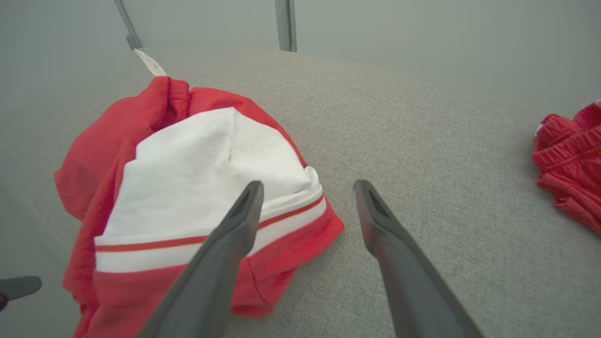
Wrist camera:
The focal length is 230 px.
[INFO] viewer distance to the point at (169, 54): 46cm
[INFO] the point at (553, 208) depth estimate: 17cm
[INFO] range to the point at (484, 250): 15cm
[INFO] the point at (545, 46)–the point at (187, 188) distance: 70cm
